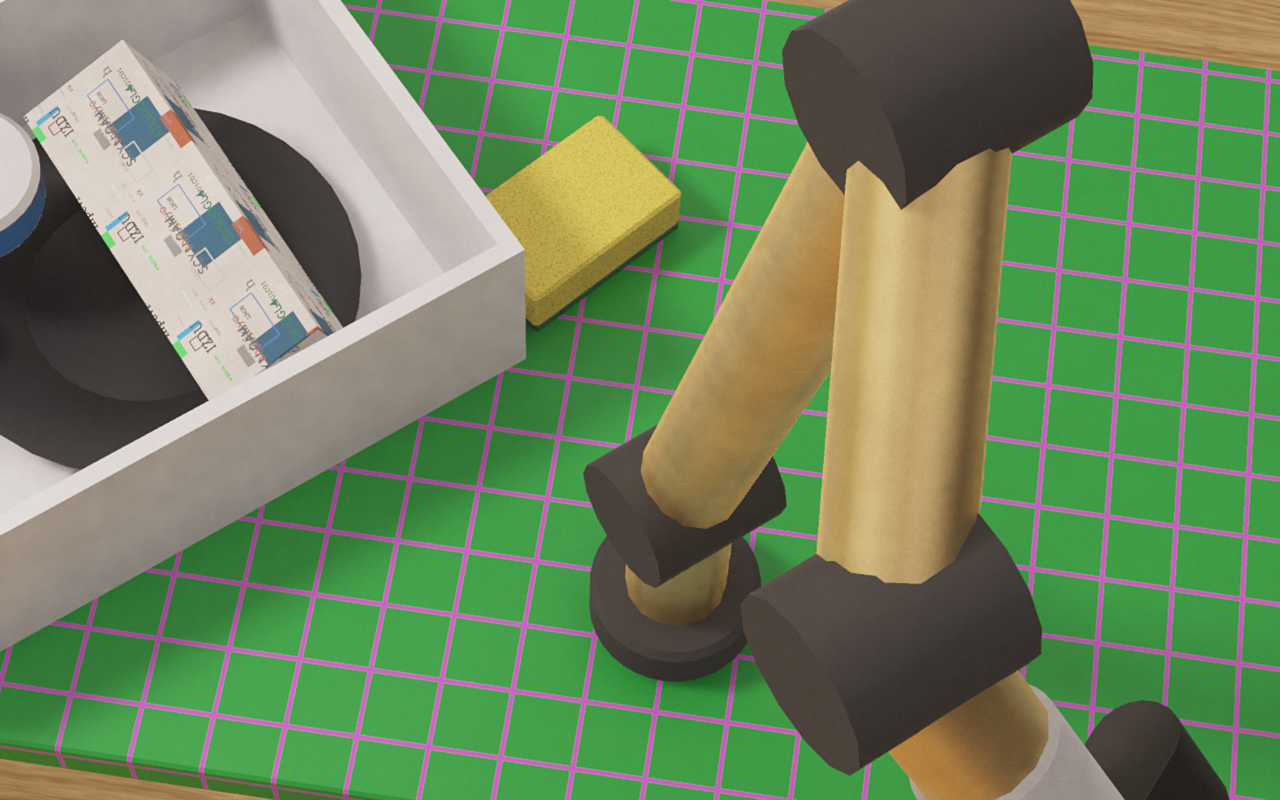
Question: How far does the camera sit from point (x=275, y=181) (feet)? A rough figure will do.
Answer: Approximately 5 ft.

Question: As seen in the photo, which lies farther from the camera: point (x=1185, y=12) or the box seen at (x=180, y=221)?
Answer: That would be point (x=1185, y=12).

Question: Depth estimate for point (x=345, y=468), please. (in feet) A rough figure will do.
Answer: I'd estimate 5 ft.

Question: So how far away from us is the sponge seen at (x=584, y=216) in this picture (feet)? A rough figure will do.
Answer: Maybe 5 ft.

Question: Tell me how far into the scene point (x=854, y=580) sits, measured from the camera. (in feet) A rough figure will do.
Answer: I'd estimate 3 ft.

Question: Point (x=789, y=453) — depth (feet)? A rough figure will do.
Answer: 5 ft or so.

Question: From this vantage point, how far off is point (x=24, y=410) (feet)? A rough figure will do.
Answer: 5 ft or so.

Question: For this image, determine the depth of point (x=1154, y=268). (in feet) A rough figure will do.
Answer: Its depth is about 5 ft.

